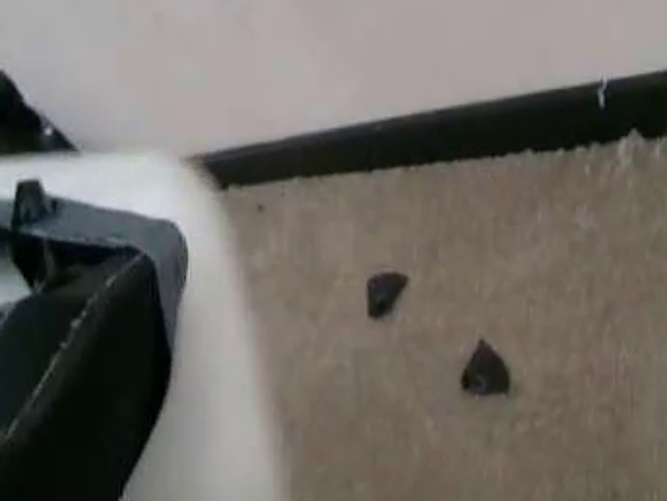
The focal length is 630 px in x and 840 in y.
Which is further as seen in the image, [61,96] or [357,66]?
[61,96]

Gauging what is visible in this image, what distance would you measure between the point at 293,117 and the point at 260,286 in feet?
0.50

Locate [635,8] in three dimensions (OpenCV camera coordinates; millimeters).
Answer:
(231, -139, 461)

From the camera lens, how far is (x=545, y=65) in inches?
20.95

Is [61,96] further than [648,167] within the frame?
Yes

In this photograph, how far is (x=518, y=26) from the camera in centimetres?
51.5

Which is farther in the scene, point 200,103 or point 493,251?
point 200,103

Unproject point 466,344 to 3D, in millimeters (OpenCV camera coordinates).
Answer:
(117, 62, 550)

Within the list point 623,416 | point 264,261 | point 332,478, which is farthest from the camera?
point 264,261

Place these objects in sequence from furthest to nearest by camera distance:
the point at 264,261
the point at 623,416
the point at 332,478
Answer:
the point at 264,261 > the point at 332,478 > the point at 623,416

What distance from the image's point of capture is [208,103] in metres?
0.78

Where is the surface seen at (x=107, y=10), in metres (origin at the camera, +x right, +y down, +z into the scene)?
(-0.254, -0.202, 0.722)

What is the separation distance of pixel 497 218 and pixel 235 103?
0.33m

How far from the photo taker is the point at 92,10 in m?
0.73

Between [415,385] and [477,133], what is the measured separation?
0.20 metres

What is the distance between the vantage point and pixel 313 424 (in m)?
0.61

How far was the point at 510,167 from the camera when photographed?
60.5cm

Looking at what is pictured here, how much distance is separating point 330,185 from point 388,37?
0.655ft

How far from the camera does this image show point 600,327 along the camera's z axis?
484 mm

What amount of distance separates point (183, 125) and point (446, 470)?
503mm

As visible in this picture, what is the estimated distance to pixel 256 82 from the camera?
708 millimetres

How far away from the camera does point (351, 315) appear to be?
0.65 metres

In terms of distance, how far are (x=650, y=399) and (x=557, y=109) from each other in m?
0.21
